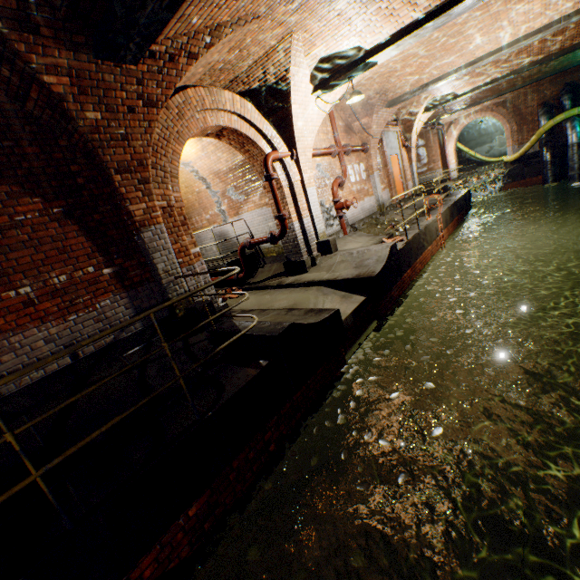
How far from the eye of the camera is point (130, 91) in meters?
4.19

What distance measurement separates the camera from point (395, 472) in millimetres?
6598

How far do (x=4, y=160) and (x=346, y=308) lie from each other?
5.87 meters

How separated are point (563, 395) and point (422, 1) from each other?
1027cm

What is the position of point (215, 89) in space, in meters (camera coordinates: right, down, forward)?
(-1.59, -4.27, 6.17)

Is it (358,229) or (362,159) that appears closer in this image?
(358,229)

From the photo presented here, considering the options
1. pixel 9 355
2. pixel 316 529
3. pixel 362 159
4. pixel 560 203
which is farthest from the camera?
pixel 560 203

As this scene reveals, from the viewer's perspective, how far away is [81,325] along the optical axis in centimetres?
429

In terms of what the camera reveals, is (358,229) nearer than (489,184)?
Yes

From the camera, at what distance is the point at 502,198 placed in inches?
776

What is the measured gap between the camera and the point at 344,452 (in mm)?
3684

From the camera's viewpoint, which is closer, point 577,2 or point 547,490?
point 547,490

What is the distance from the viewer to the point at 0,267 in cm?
369

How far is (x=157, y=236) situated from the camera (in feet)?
16.4

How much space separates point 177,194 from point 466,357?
10.4 metres

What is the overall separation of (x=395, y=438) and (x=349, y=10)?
900 centimetres

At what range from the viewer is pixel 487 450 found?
7.13 meters

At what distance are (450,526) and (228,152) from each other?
10.6 meters

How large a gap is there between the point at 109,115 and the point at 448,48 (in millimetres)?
9069

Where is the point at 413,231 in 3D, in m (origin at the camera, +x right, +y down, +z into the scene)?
(4.07, -1.92, 9.54)

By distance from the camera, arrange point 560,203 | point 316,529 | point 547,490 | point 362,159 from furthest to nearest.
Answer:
point 560,203 > point 362,159 > point 547,490 > point 316,529

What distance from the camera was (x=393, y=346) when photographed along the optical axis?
7367 millimetres

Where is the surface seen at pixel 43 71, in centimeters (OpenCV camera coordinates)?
(-288, -255, 338)
